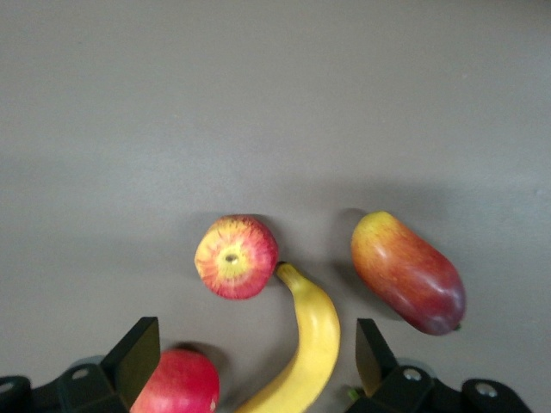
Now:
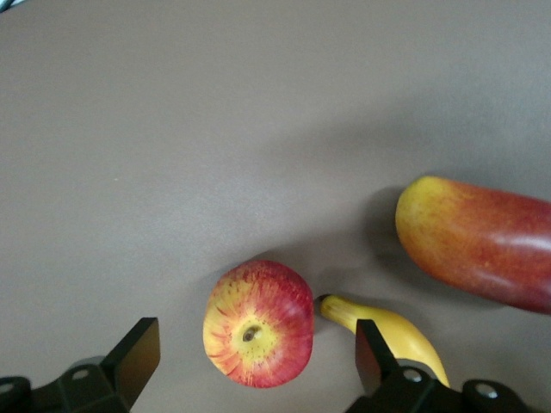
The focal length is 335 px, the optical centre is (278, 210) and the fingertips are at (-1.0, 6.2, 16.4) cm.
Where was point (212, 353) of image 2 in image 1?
[200, 259]
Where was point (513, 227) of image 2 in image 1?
[419, 263]
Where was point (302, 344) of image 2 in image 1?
[261, 278]
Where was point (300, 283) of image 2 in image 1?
[275, 243]
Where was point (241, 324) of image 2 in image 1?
[229, 248]
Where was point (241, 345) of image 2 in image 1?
[222, 262]
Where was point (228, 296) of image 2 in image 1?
[228, 227]
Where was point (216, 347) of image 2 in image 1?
[205, 256]
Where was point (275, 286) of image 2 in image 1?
[261, 235]
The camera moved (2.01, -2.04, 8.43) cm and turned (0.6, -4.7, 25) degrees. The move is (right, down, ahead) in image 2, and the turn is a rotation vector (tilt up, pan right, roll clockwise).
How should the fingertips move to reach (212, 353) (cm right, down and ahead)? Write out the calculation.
In image 1: (200, 259)
Lens distortion: small
Corrected for the turn = (200, 259) rotated by (-0.6, 4.7, -25) degrees = (256, 284)
Parallax in y = 284 - 353 = -69 px
Pixels from centre = 284 - 210 = 74 px
Depth = (focal length × move down - pixels from centre × move ahead) / parallax = (335 × (-2.04) - 74 × 8.43) / (-69) = (-683.4 - 623.82) / (-69) = -1307.22 / (-69) = 18.9 cm
Right of the camera = (x - centre x) × depth / focal length = (212 - 278) × 18.9 / 335 = -3.7 cm
Down from the camera = (y - centre y) × depth / focal length = (353 - 210) × 18.9 / 335 = 8.1 cm
Offset = (right, down, depth) - fingertips = (-3.7, 8.1, 18.9) - (-1.0, 6.2, 16.4) = (-2.7, 1.9, 2.5) cm
If I closed now, would that point be between the fingertips? no
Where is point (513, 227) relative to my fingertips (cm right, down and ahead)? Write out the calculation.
In image 1: (419, 263)
Lens distortion: small
Corrected for the turn = (419, 263) rotated by (-0.6, 4.7, -25) degrees = (462, 195)
Parallax in x = 462 - 513 = -51 px
Pixels from centre = 462 - 278 = 184 px
Depth = (focal length × move right - pixels from centre × move ahead) / parallax = (335 × 2.01 - 184 × 8.43) / (-51) = (673.35 - 1551.12) / (-51) = -877.77 / (-51) = 17.2 cm
Right of the camera = (x - centre x) × depth / focal length = (513 - 278) × 17.2 / 335 = 12.1 cm
Down from the camera = (y - centre y) × depth / focal length = (227 - 210) × 17.2 / 335 = 0.9 cm
Offset = (right, down, depth) - fingertips = (12.1, 0.9, 17.2) - (-1.0, 6.2, 16.4) = (13.1, -5.3, 0.8) cm
If I closed now, would that point be between the fingertips? no
